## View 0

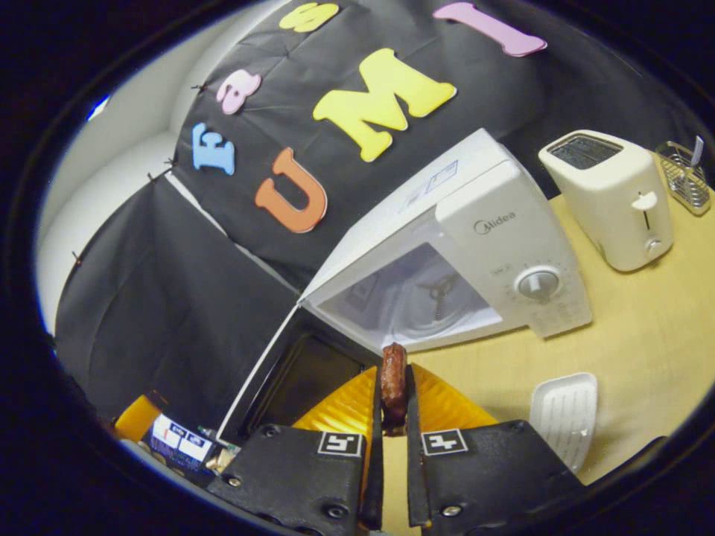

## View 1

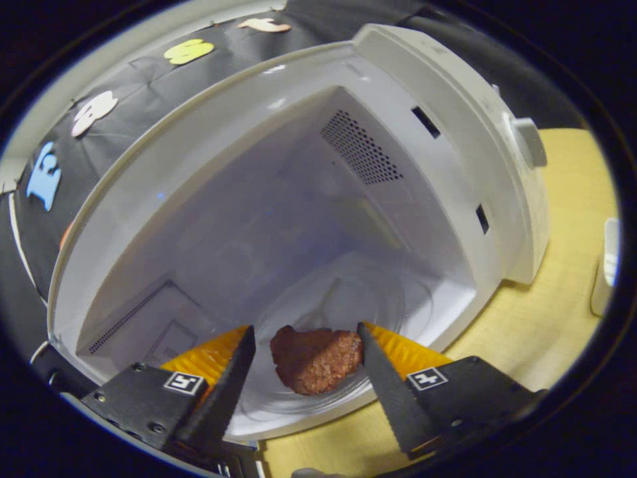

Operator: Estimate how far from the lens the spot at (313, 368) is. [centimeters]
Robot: 10.5 cm or so.
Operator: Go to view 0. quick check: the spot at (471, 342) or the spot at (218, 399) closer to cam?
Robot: That's the spot at (471, 342).
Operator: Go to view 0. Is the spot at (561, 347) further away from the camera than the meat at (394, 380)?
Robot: Yes
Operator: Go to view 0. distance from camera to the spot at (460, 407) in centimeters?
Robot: Somewhere near 8.1 cm.
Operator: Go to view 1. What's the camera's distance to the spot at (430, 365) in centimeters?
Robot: Around 7.5 cm.
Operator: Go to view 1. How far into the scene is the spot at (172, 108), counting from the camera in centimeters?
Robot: Maybe 44.7 cm.
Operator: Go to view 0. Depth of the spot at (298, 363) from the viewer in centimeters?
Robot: Maybe 35.9 cm.
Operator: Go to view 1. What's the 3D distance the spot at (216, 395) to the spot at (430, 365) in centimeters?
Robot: About 9.7 cm apart.
